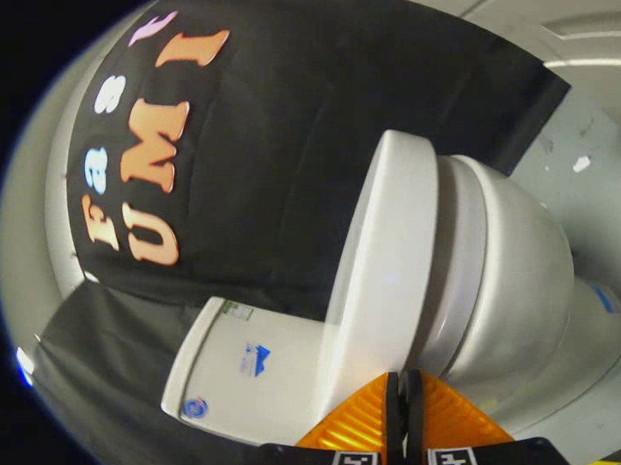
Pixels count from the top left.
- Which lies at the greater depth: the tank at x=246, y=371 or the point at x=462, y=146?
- the point at x=462, y=146
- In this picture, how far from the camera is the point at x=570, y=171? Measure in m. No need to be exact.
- about 0.47 metres
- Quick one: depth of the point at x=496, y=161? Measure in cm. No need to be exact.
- about 79 centimetres
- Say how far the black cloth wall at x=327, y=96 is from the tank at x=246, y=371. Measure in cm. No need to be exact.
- about 87 centimetres
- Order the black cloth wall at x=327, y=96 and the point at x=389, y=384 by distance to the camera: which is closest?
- the point at x=389, y=384
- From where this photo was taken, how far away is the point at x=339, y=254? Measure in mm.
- about 1154 millimetres
